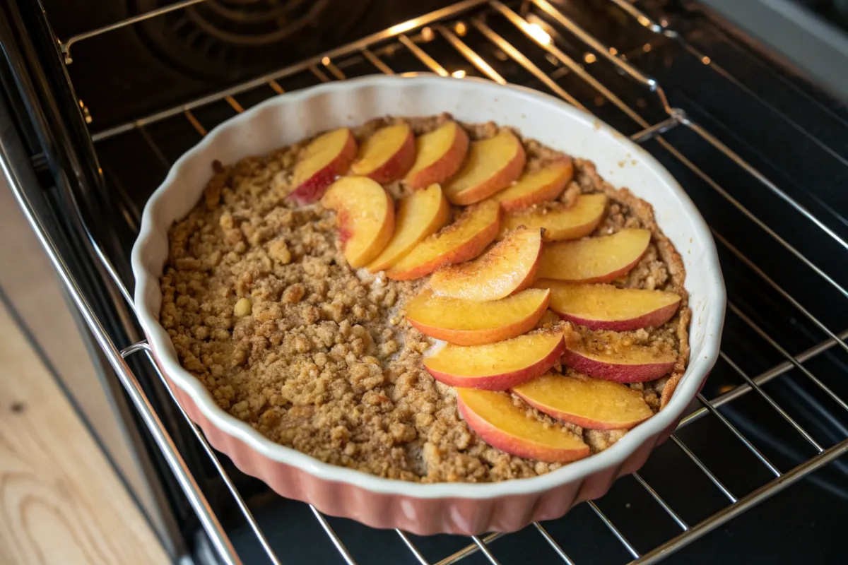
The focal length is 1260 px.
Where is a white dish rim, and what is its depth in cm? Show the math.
Location: (407, 486)
Edge pixels: (136, 292), (716, 355)
Size in the image = sqrt((716 - 136)^2 + (355 - 292)^2) = 583 px
Actual size: about 25.7 cm
Depth = focal length * actual size / size in the image = 1260 * 25.7 / 583 = 55.5 cm
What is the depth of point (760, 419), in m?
0.658
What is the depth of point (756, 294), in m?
0.692
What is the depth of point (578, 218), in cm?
64.8
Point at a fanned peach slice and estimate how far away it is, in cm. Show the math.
Location: (475, 317)
Edge pixels: (406, 318), (543, 311)
Size in the image = sqrt((543 - 406)^2 + (318 - 311)^2) = 137 px
Actual size: about 6.5 cm
Depth = focal length * actual size / size in the image = 1260 * 6.5 / 137 = 59.8 cm
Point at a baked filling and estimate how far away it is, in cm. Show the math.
Location: (423, 275)
Edge pixels: (165, 275), (686, 326)
Size in the image = sqrt((686 - 165)^2 + (326 - 275)^2) = 523 px
Actual size: about 25.5 cm
Depth = focal length * actual size / size in the image = 1260 * 25.5 / 523 = 61.4 cm
